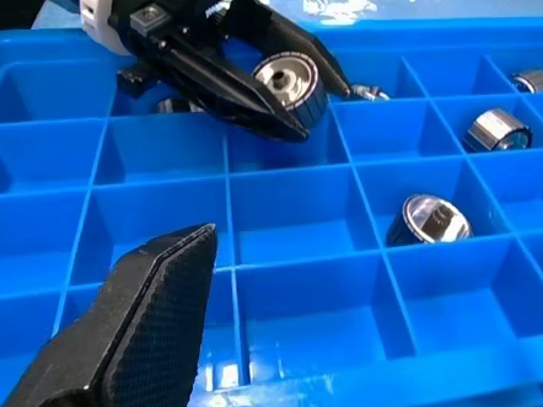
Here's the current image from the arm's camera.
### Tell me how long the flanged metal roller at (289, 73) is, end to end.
36 mm.

